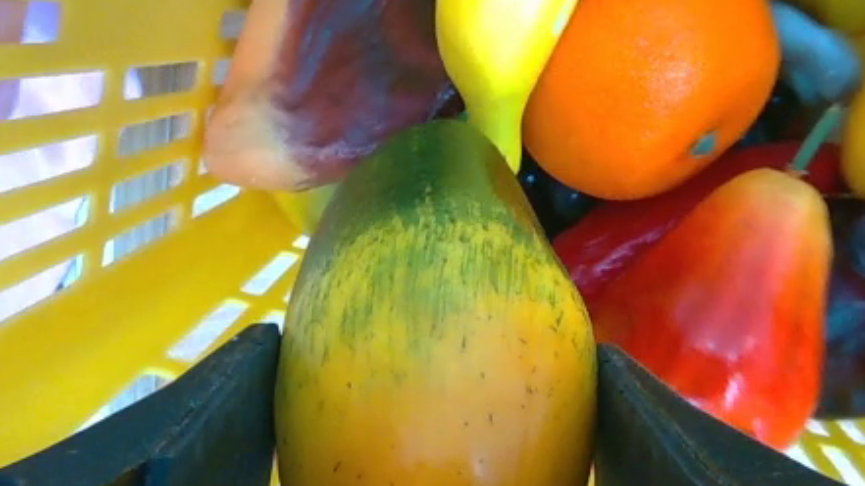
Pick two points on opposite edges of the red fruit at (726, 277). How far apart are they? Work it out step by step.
Real size ≈ 4.9 cm
Opposite edges: (665, 237), (825, 343)
Size in the image = √((825 − 665)² + (343 − 237)²) = 192 px
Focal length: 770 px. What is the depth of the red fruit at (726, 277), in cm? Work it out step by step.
Distance from the camera = focal length × real size / size in the image = 770 × 4.9 / 192 = 19.7 cm
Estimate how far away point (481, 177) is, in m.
0.150
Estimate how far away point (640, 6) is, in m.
0.193
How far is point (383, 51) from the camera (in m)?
0.220
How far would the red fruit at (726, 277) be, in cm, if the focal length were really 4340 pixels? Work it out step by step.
Distance from the camera = focal length × real size / size in the image = 4340 × 4.9 / 192 = 110.8 cm
